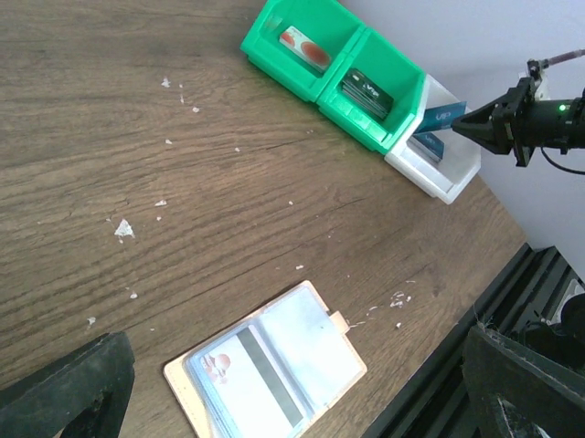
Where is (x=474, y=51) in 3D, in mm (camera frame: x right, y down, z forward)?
(333, -319, 661)

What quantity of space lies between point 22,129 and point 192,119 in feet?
0.51

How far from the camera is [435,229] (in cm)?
51.6

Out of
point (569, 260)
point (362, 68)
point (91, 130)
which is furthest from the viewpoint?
point (569, 260)

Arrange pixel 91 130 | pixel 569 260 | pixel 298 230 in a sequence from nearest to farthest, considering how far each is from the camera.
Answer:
1. pixel 91 130
2. pixel 298 230
3. pixel 569 260

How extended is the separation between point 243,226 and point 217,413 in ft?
0.55

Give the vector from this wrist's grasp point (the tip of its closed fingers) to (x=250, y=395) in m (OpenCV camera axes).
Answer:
(-0.036, 0.099, 0.180)

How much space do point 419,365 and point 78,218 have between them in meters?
0.36

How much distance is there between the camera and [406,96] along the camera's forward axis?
55.7cm

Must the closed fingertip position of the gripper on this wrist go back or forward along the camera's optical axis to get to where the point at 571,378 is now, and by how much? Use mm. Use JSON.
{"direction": "back", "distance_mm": 31}

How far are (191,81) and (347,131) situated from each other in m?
0.22

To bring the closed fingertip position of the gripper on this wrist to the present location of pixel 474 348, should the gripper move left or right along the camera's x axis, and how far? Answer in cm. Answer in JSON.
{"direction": "right", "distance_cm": 4.4}

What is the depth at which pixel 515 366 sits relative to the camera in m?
0.07

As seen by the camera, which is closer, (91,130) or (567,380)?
(567,380)

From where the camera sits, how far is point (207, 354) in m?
0.27

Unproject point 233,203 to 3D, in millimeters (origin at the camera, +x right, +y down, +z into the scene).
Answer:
(-64, -20, 368)

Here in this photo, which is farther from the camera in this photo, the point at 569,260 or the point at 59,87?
the point at 569,260

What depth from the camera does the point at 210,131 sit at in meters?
0.40

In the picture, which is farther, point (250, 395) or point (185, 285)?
point (185, 285)

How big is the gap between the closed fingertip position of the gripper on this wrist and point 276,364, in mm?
218

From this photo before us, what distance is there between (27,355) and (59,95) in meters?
0.23

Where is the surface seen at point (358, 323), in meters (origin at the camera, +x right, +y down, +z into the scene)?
(0.065, 0.105, 0.370)

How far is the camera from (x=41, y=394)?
0.206 feet

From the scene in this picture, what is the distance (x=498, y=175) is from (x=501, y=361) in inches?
28.43

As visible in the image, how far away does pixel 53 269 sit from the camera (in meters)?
0.26

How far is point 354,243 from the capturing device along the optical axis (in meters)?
0.42

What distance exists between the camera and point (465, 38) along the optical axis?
0.67 meters
